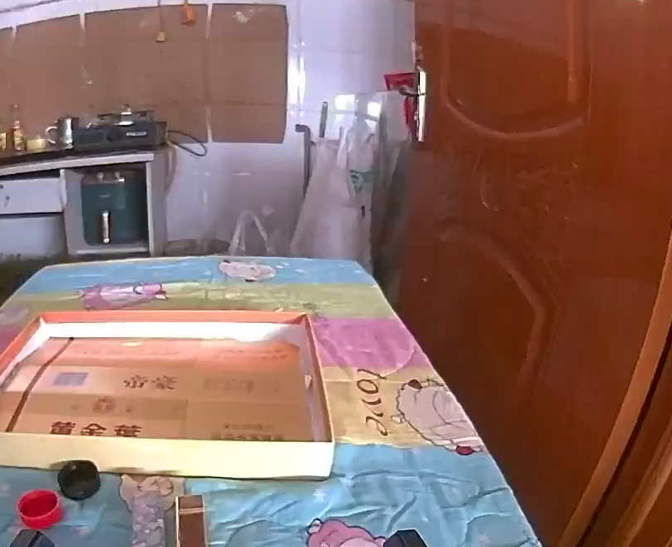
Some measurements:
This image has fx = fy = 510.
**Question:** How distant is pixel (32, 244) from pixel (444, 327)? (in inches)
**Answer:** Around 70 in, point to point.

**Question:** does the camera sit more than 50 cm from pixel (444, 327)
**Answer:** yes

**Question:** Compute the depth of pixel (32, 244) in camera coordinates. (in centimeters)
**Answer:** Pixel (32, 244) sits about 196 cm away.

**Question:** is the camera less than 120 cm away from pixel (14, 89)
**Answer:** no

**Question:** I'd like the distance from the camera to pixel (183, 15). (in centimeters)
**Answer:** It's roughly 203 cm from the lens.

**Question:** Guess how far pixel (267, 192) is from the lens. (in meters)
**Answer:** 2.29 m.

